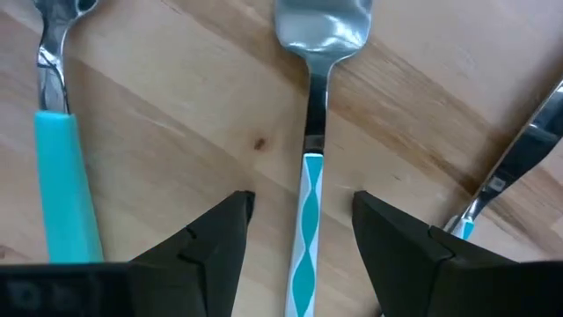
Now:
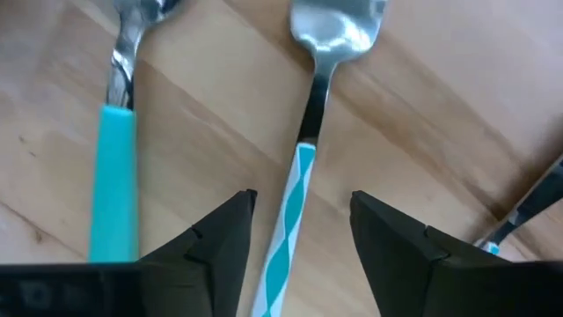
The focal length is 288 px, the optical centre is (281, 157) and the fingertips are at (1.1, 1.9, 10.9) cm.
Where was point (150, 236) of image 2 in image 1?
[113, 240]
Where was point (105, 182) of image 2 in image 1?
[50, 191]
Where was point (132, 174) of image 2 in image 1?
[80, 181]
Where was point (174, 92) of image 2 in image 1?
[115, 91]
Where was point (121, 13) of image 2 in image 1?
[44, 11]
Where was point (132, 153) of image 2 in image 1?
[78, 158]
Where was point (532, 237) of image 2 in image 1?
[509, 208]
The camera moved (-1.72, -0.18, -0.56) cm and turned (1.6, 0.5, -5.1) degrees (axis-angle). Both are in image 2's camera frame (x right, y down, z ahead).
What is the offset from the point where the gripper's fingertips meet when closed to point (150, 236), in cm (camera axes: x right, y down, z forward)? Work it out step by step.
In image 1: (113, 240)
Lens distortion: small
With the camera's turn undone = (113, 240) rotated by (-1.6, -0.5, 5.1) degrees = (101, 234)
Parallax in x = 101 - 150 = -49 px
Pixels from centre = 101 - 281 = -180 px
Depth = (focal length * move right - pixels from centre * move ahead) / parallax = (288 * (-1.72) - (-180) * (-0.56)) / (-49) = (-495.36 - 100.8) / (-49) = -596.16 / (-49) = 12.2 cm
Right of the camera = (x - centre x) * depth / focal length = (150 - 281) * 12.2 / 288 = -5.5 cm
Down from the camera = (y - centre y) * depth / focal length = (236 - 157) * 12.2 / 288 = 3.3 cm
Offset = (right, down, depth) - fingertips = (-5.5, 3.3, 12.2) - (1.1, 1.9, 10.9) = (-6.6, 1.4, 1.3) cm
Between the fingers? no
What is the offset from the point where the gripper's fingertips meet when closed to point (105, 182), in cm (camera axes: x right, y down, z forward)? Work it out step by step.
In image 1: (50, 191)
Lens distortion: small
With the camera's turn undone = (50, 191) rotated by (-1.6, -0.5, 5.1) degrees = (43, 178)
Parallax in x = 43 - 105 = -62 px
Pixels from centre = 43 - 281 = -238 px
Depth = (focal length * move right - pixels from centre * move ahead) / parallax = (288 * (-1.72) - (-238) * (-0.56)) / (-62) = (-495.36 - 133.28) / (-62) = -628.64 / (-62) = 10.1 cm
Right of the camera = (x - centre x) * depth / focal length = (105 - 281) * 10.1 / 288 = -6.2 cm
Down from the camera = (y - centre y) * depth / focal length = (182 - 157) * 10.1 / 288 = 0.9 cm
Offset = (right, down, depth) - fingertips = (-6.2, 0.9, 10.1) - (1.1, 1.9, 10.9) = (-7.3, -1.0, -0.8) cm
Between the fingers? no
